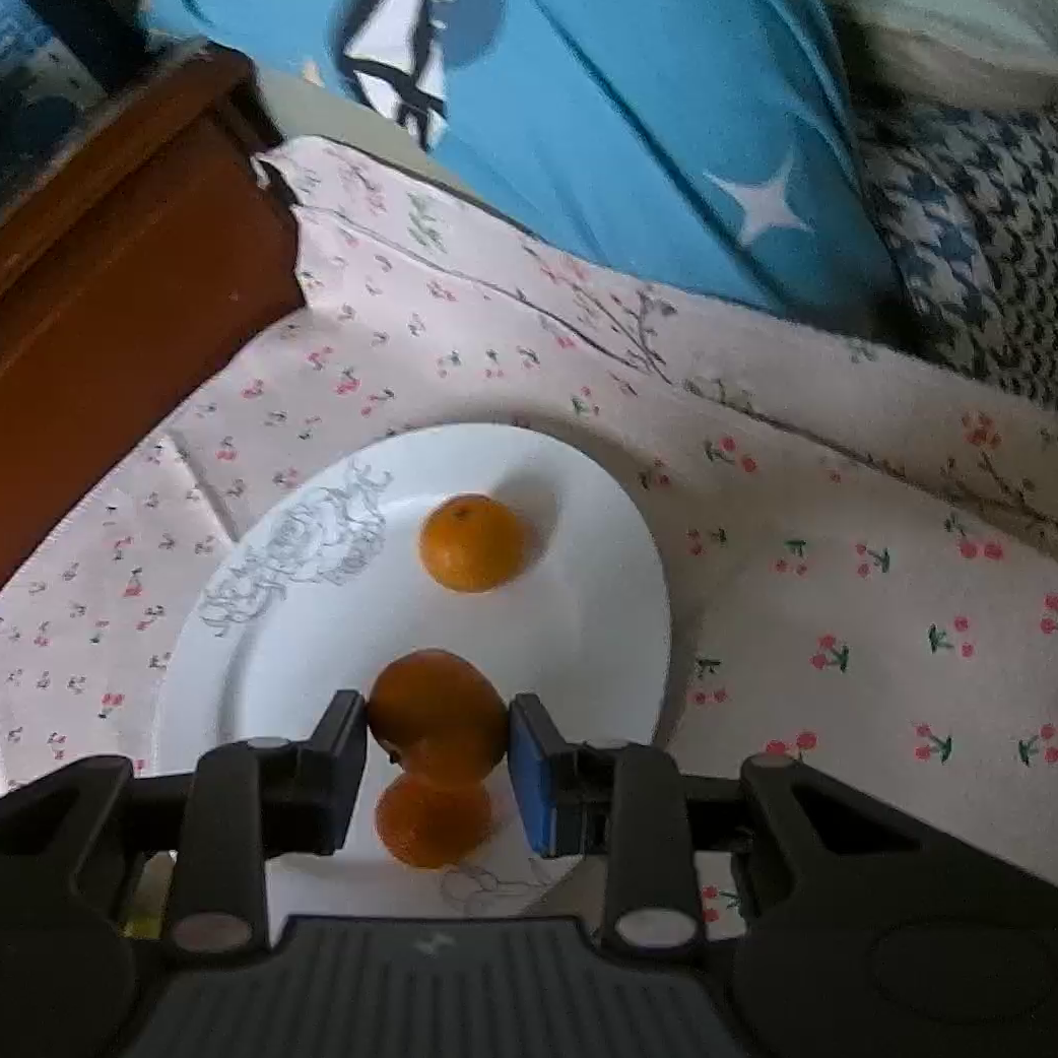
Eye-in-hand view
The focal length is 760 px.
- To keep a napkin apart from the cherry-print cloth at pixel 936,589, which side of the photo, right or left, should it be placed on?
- left
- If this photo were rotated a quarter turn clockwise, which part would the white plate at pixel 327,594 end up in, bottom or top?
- top
